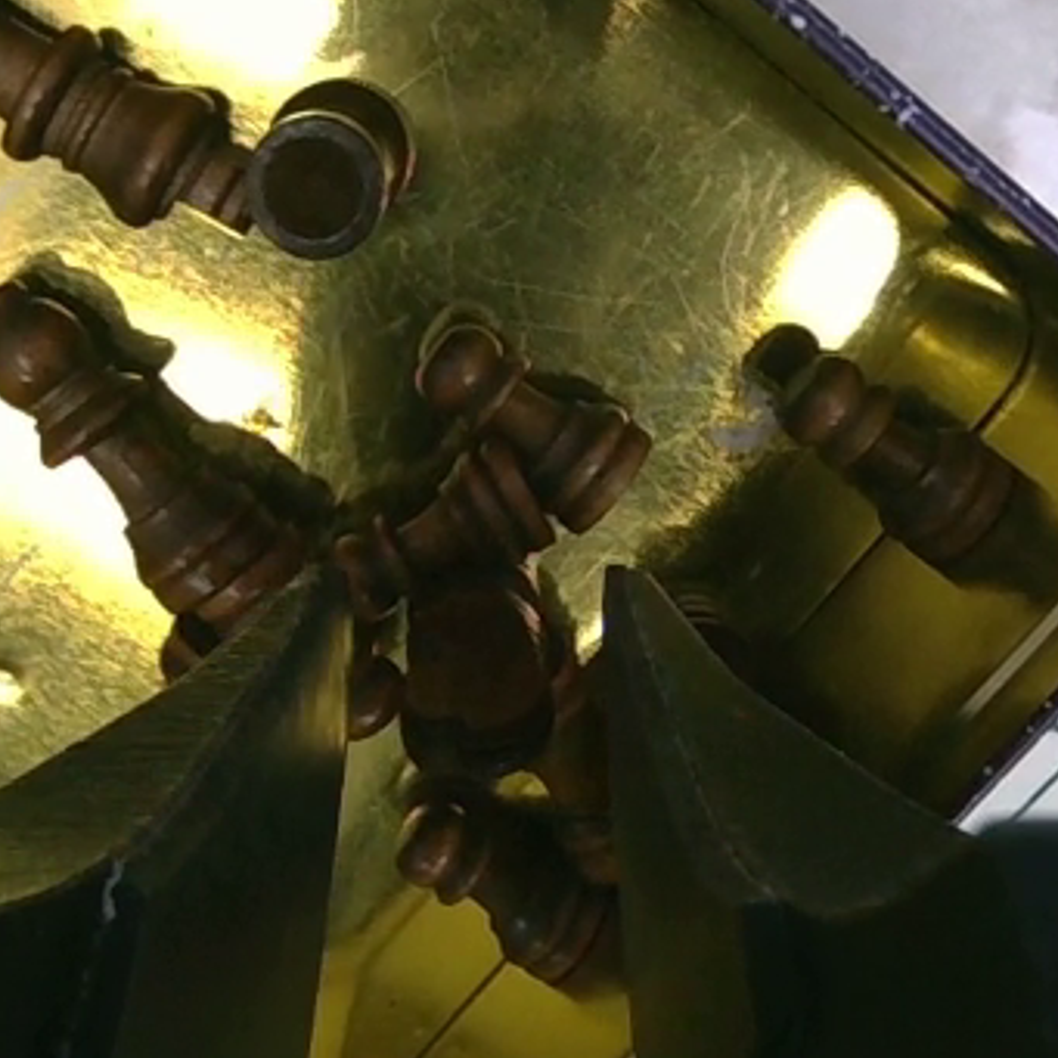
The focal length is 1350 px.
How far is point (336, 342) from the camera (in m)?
0.167
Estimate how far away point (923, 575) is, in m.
0.161
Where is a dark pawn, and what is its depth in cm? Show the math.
Position in the image: (926, 470)
Edge pixels: (761, 343), (989, 529)
Apparent span = √((989 - 761)² + (529 - 343)²) = 294 px
True span ≈ 3.6 cm
Distance = focal length · true span / apparent span = 1350 · 3.6 / 294 = 16.5 cm
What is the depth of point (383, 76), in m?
0.158
